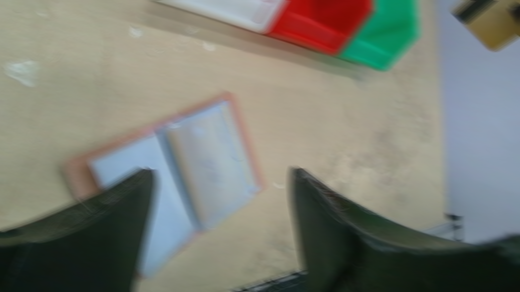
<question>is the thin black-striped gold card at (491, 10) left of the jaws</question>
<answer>no</answer>
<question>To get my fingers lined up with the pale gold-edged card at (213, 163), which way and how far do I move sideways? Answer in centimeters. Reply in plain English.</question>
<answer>1.4 cm left to line up with the pale gold-edged card at (213, 163).</answer>
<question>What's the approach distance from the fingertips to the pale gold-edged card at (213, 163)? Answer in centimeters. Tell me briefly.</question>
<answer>Close to 7.4 cm.</answer>
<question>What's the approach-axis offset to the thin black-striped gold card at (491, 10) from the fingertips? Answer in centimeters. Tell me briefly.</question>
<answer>16.3 cm more.</answer>
